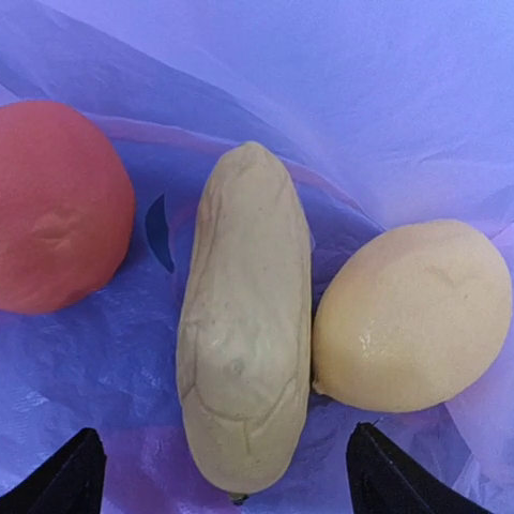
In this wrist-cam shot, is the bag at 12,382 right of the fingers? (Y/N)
N.
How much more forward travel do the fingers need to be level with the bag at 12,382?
0.038 m forward.
